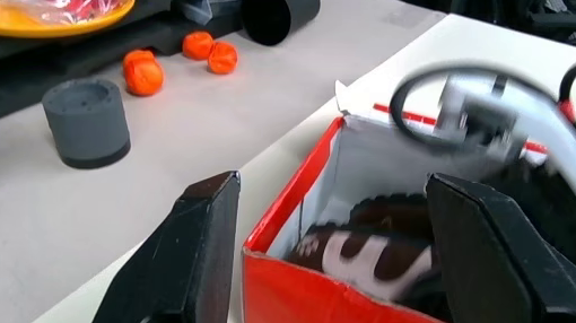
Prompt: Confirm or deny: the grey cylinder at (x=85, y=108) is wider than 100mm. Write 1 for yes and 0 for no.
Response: 0

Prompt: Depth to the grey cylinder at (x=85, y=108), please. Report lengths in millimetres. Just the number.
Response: 353

